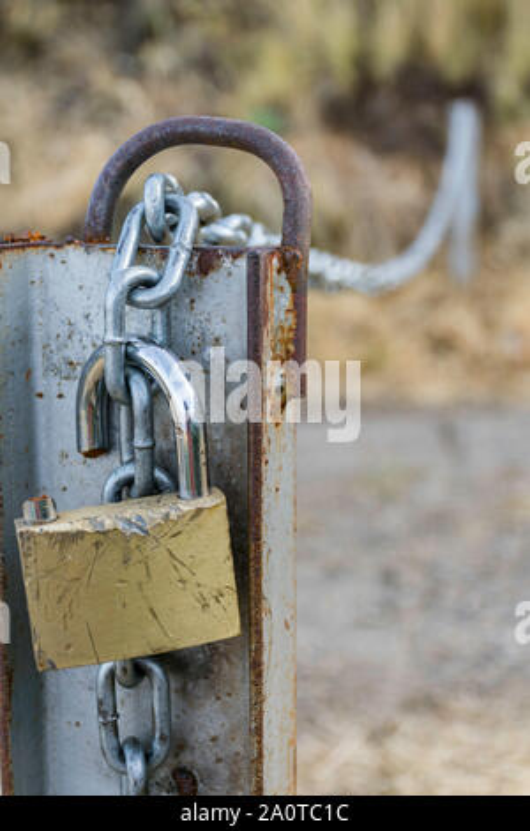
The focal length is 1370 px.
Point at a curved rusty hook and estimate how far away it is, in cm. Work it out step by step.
Pixel: (216, 138)
Edges: (119, 147), (310, 221)
Apparent size = sqrt((310 - 119)^2 + (221 - 147)^2) = 205 px
Actual size: about 5.1 cm
Depth = focal length * actual size / apparent size = 1370 * 5.1 / 205 = 34.1 cm
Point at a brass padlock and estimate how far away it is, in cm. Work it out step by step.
Pixel: (133, 547)
Edges: (105, 660), (175, 359)
Apparent size = sqrt((175 - 105)^2 + (660 - 359)^2) = 309 px
Actual size: about 7.0 cm
Depth = focal length * actual size / apparent size = 1370 * 7.0 / 309 = 31.0 cm
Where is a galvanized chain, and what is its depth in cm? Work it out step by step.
Pixel: (140, 428)
Edges: (129, 789), (156, 174)
Apparent size = sqrt((156 - 129)^2 + (789 - 174)^2) = 616 px
Actual size: about 14.3 cm
Depth = focal length * actual size / apparent size = 1370 * 14.3 / 616 = 31.8 cm
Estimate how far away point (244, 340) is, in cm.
31.9
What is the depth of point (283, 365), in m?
0.33
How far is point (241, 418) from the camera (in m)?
0.32
